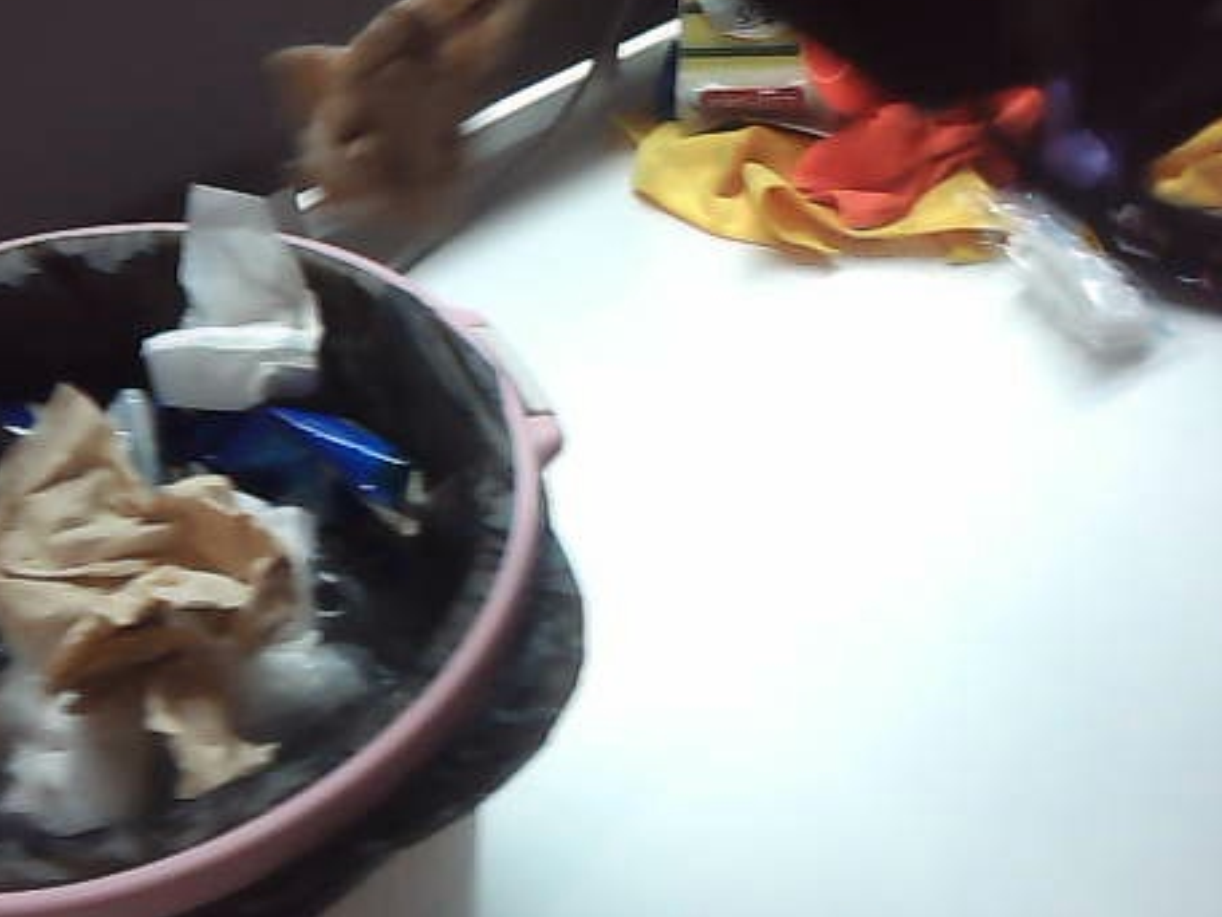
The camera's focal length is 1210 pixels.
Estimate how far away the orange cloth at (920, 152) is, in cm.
79.9
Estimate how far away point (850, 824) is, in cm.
54.2
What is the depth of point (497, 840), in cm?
54.7
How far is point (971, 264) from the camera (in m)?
0.796
